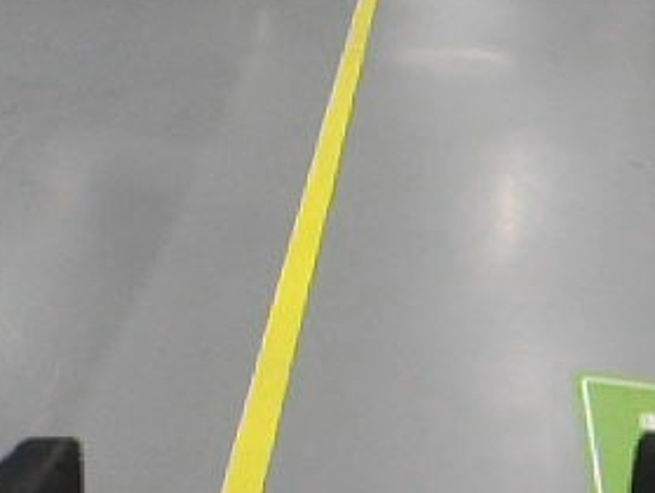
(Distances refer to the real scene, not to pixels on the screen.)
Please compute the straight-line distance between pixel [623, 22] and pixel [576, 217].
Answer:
1.38 metres
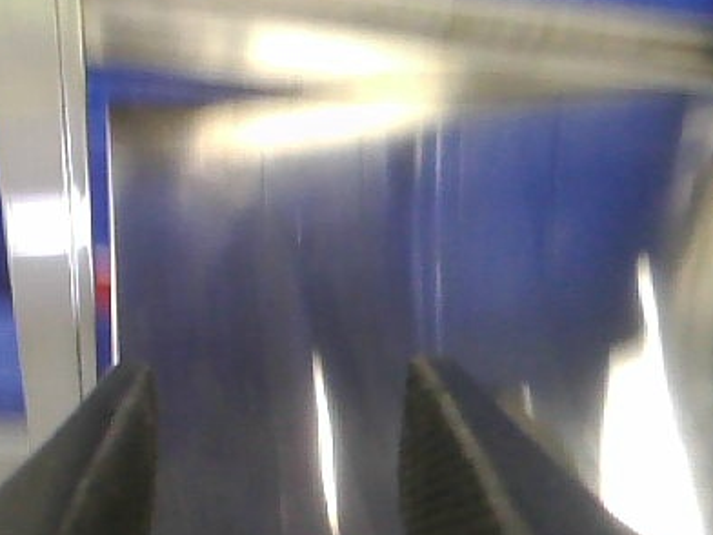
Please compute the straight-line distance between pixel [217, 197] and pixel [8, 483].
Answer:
0.46 metres
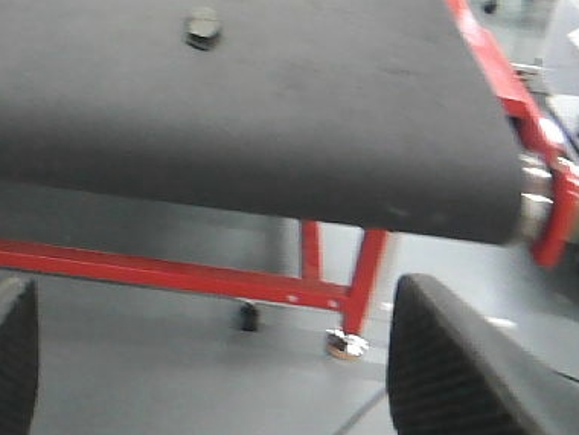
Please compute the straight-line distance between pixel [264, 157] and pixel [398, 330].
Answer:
0.58 metres
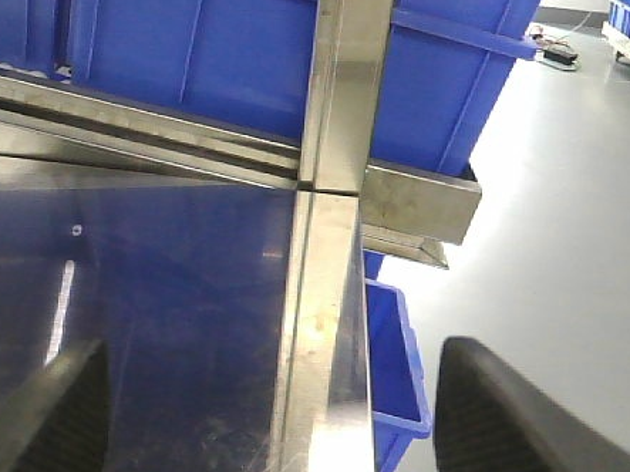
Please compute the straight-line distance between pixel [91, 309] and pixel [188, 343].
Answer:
0.08 metres
